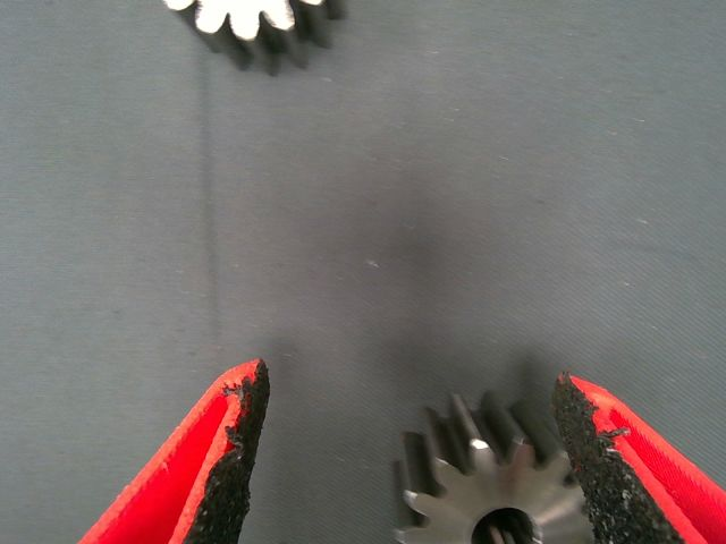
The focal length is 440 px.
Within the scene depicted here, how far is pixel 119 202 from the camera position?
0.124m

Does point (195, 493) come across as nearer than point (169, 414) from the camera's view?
Yes

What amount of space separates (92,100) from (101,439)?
99 millimetres

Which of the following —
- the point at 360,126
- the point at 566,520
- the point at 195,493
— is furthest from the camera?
the point at 360,126

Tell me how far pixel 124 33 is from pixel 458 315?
12.2 centimetres

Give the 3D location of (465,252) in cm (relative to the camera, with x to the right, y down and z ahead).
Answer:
(2.8, -0.7, 12.8)

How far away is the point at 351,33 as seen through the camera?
120mm

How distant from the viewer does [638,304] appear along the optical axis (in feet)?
0.430

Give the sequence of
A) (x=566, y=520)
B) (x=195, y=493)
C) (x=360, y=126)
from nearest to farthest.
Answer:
(x=195, y=493)
(x=566, y=520)
(x=360, y=126)

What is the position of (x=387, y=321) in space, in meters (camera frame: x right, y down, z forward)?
(0.005, 0.013, 0.130)

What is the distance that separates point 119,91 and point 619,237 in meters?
0.147

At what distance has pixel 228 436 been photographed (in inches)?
2.92

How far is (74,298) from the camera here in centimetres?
12.8

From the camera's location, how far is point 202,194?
12.4 centimetres

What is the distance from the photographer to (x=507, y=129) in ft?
0.406

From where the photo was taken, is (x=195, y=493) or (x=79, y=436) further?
(x=79, y=436)

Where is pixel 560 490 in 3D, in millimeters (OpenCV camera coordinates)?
(44, 49, 100)

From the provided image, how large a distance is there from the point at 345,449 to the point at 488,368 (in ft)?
0.163

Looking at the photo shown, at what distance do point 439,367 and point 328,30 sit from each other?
10.0 centimetres

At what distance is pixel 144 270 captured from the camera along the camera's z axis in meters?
0.127

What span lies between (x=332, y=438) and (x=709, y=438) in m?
0.118

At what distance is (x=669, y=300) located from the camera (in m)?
0.131
